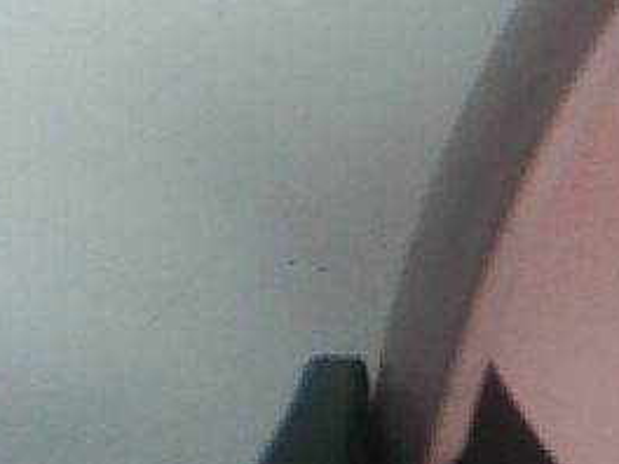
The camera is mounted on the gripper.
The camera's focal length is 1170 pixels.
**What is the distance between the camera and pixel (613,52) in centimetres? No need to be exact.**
Estimated at 8 cm.

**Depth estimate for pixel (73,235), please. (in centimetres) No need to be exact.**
Close to 22 cm.

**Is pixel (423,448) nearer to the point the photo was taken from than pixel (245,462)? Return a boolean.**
true

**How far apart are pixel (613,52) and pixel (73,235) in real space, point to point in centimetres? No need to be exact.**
My estimate is 15 cm.

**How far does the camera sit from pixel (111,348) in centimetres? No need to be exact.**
I'd estimate 23 cm.

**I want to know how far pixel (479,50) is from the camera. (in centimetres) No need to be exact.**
The camera is 25 cm from pixel (479,50).

